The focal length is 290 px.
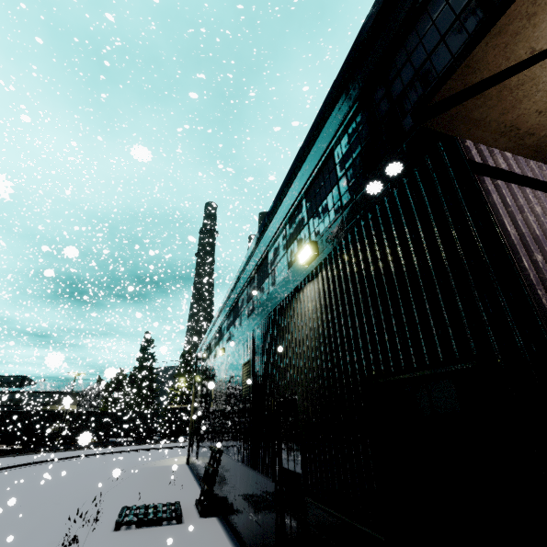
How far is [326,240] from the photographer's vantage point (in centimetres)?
492

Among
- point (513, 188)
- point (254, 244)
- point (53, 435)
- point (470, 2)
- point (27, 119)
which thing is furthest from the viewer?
point (53, 435)

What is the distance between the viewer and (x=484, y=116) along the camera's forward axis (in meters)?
2.53

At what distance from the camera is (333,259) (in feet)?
15.2

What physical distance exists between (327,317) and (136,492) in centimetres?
1459

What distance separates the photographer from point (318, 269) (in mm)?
5092

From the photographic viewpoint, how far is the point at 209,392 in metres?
16.0

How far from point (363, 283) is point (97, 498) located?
1512 cm

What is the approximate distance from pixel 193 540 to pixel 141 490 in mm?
7637

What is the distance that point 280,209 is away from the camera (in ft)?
24.7

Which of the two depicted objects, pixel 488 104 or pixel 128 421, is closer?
pixel 488 104

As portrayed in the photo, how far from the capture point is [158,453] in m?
31.8

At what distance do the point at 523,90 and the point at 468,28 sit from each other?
1126 millimetres

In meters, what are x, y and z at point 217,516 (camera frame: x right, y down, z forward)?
(-1.87, 8.06, 9.92)

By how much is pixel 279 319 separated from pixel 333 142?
3.82 meters

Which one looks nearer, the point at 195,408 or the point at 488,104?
the point at 488,104

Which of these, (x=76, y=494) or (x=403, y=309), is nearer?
(x=403, y=309)

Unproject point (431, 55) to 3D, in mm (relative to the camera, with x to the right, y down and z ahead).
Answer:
(1787, -2467, 3320)

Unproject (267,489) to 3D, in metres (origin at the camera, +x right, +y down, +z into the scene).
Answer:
(-0.12, 4.46, 6.19)

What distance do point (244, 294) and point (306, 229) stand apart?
220 inches

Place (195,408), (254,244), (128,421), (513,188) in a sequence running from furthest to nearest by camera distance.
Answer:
(128,421), (195,408), (254,244), (513,188)

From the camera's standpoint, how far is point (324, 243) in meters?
4.98

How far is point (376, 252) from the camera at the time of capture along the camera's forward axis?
12.0ft
